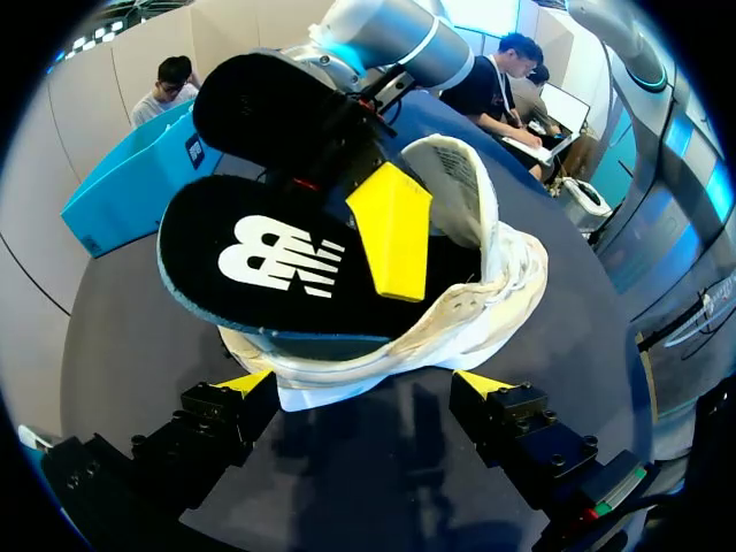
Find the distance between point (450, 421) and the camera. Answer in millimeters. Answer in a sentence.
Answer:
Point (450, 421) appears at a camera distance of 168 millimeters.
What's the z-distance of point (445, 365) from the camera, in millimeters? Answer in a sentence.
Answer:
Point (445, 365) appears at a camera distance of 178 millimeters.
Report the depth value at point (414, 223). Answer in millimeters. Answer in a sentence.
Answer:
Point (414, 223) sits 86 millimeters from the camera.
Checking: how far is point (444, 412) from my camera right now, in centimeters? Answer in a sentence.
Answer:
Point (444, 412) has a depth from the camera of 17.3 centimeters.
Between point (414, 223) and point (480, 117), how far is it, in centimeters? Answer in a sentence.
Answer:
The 3D distance between point (480, 117) and point (414, 223) comes to 128.0 centimeters.
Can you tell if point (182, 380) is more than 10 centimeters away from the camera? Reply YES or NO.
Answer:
YES
